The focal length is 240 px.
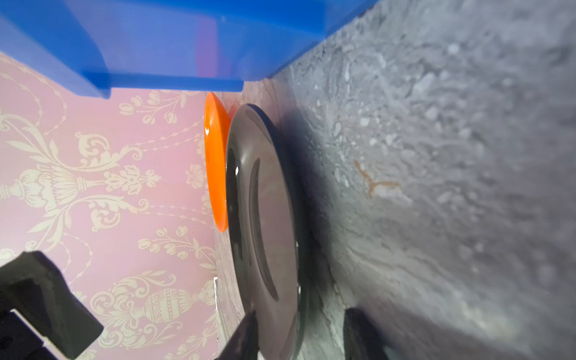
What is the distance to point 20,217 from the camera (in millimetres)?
446

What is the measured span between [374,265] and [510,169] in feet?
0.160

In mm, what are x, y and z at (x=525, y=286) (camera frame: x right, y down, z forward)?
(46, 19, 44)

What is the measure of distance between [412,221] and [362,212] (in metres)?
0.020

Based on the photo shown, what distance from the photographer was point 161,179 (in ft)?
1.727

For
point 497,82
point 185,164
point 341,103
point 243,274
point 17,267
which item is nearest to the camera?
point 497,82

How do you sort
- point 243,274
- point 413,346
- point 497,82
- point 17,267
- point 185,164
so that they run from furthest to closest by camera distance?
point 185,164 → point 243,274 → point 17,267 → point 413,346 → point 497,82

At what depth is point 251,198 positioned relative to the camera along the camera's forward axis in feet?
0.593

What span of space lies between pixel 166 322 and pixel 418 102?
692mm

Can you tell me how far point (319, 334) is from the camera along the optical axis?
0.122 m

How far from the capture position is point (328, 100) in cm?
10.0

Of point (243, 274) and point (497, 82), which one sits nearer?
point (497, 82)

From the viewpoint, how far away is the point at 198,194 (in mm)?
561

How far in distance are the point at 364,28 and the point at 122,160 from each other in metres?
0.545

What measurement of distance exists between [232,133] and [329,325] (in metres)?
0.134

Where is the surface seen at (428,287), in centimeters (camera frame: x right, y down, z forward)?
(3.9, 2.7, 6.3)

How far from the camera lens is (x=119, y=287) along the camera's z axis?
1.723ft

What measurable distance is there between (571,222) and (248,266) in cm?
18.4

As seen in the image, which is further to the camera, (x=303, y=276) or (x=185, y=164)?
(x=185, y=164)

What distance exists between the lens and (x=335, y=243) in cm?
10.3

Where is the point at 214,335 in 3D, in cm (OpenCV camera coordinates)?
(-19.3, 38.2, 63.0)

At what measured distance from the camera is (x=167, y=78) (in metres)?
0.129

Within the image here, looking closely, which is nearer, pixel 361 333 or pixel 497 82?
pixel 497 82
